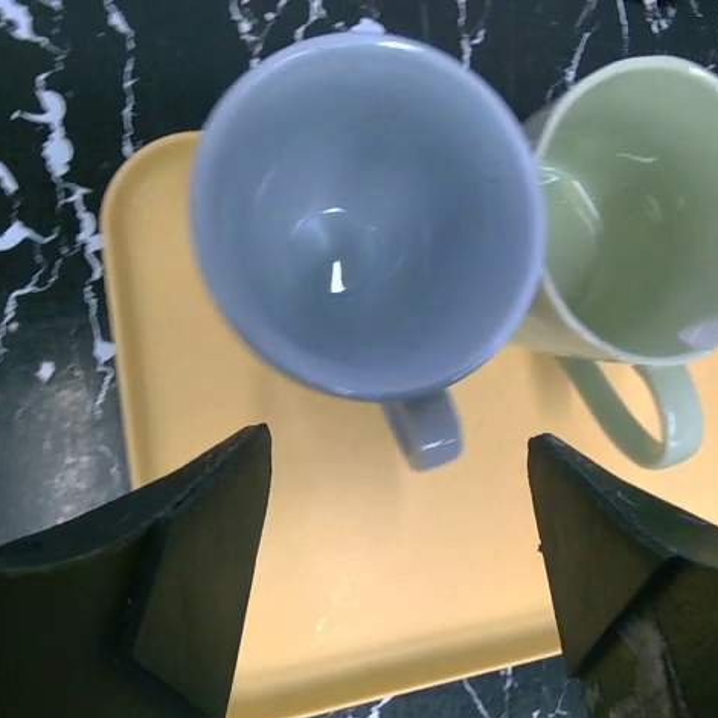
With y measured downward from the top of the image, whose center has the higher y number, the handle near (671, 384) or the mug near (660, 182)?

the handle

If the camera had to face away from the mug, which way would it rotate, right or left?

left

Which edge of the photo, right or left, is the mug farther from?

left

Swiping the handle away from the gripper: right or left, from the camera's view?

right

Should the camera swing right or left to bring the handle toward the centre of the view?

right

